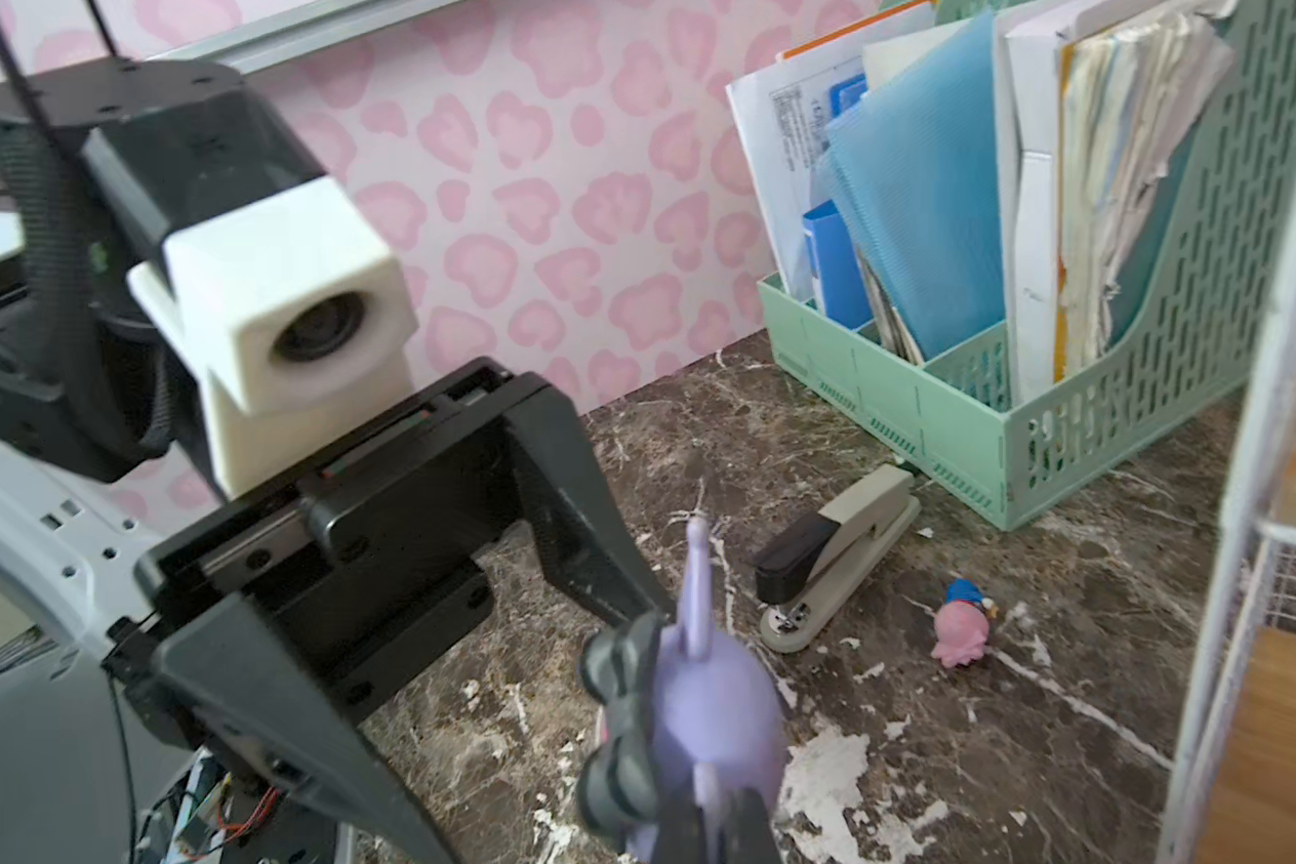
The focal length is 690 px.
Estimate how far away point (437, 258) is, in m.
0.69
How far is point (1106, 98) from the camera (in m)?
0.36
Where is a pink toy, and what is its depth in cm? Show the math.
Position in the image: (958, 620)
Opposite edges: (958, 664), (965, 579)
Size in pixels = sqrt((965 - 958)^2 + (664 - 579)^2) = 85 px
Actual size: about 4.8 cm
Distance from the camera = focal length * actual size / size in pixels = 690 * 4.8 / 85 = 39.0 cm
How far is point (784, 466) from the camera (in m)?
0.59
